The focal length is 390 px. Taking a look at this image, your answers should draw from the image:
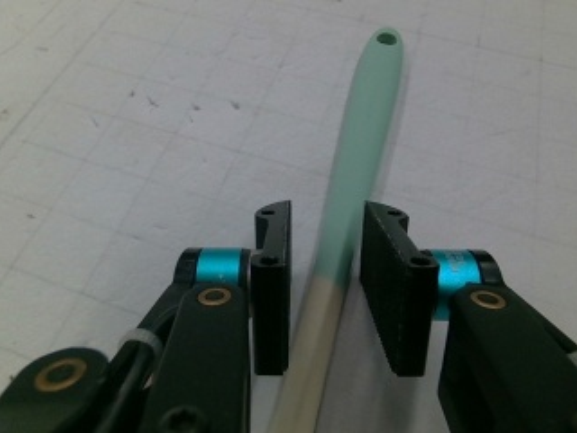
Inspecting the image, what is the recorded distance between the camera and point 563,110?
14.1 centimetres

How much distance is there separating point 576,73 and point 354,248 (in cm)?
12.3

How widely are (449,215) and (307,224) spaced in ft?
0.145

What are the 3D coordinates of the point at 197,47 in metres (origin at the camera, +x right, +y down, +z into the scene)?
(-0.037, -0.068, 0.156)

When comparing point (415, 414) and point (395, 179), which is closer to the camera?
point (415, 414)

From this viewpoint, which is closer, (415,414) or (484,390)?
(484,390)

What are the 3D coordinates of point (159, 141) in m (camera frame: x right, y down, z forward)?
(-0.044, -0.026, 0.133)

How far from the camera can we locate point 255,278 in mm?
73

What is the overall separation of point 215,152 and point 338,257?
58mm

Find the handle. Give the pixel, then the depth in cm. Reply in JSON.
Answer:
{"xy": [354, 163], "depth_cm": 12.6}

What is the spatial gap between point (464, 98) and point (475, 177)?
0.118ft

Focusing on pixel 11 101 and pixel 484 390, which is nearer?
pixel 484 390

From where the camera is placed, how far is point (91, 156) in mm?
130

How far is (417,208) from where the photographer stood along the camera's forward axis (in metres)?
0.121

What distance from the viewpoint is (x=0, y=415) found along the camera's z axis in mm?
47

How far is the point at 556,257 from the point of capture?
0.371 feet

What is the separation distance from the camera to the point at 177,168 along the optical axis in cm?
12.8

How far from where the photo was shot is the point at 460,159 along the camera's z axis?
0.426 ft
